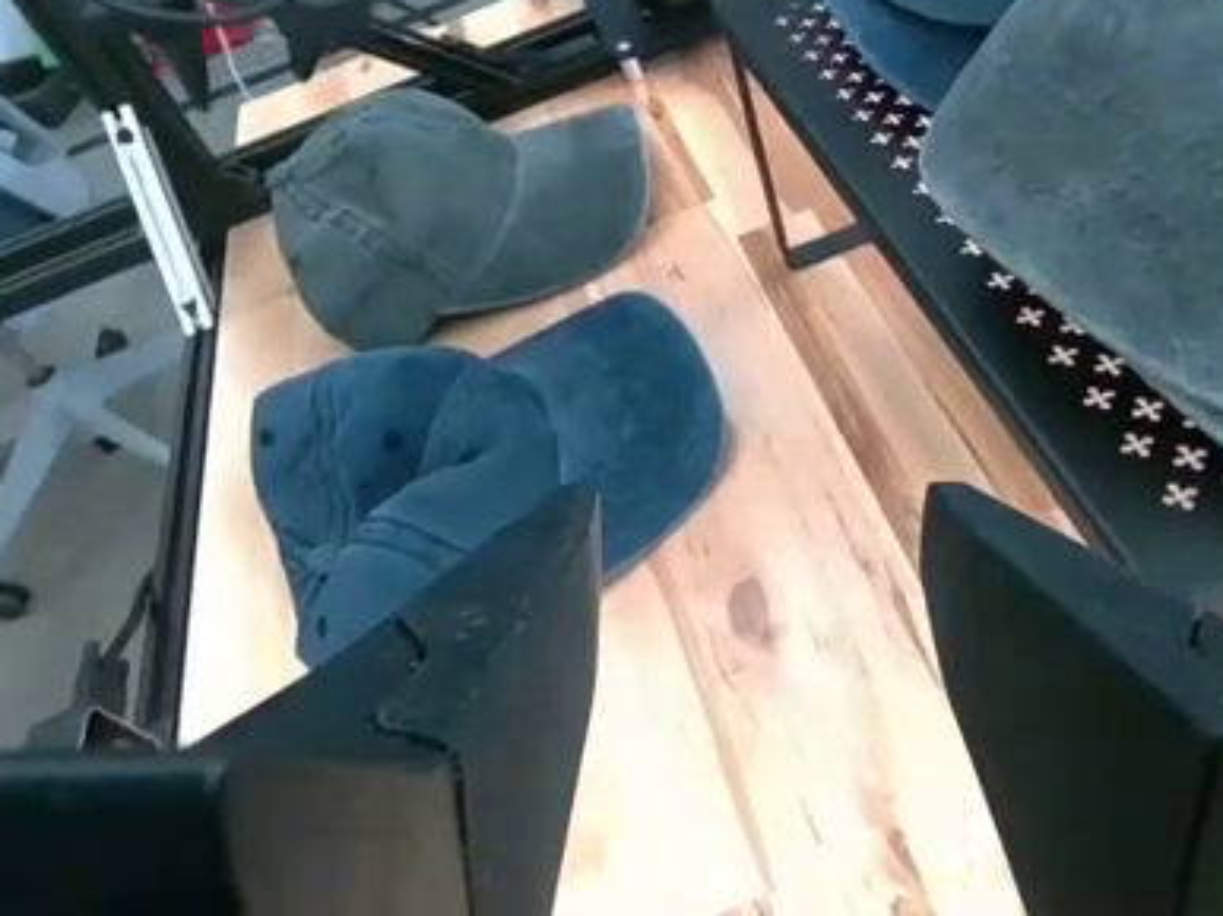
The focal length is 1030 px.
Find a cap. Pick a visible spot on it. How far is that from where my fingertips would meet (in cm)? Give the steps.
Where the fingertips would meet: at (778, 520), depth ≈ 10.9 cm
Cap: at (445, 217), depth ≈ 56.6 cm
Ahead = object depth − fingertip depth = 56.6 − 10.9 = 45.7 cm
Right of the fingertips ≈ -13.9 cm
Down from the fingertips ≈ -8.9 cm
Straight-line distance = √(ahead² + right² + down²) = √(45.7² + (-13.9)² + (-8.9)²) = 48.6 cm
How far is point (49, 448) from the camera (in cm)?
192.2
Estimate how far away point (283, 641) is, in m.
0.461
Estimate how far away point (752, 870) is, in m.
0.341
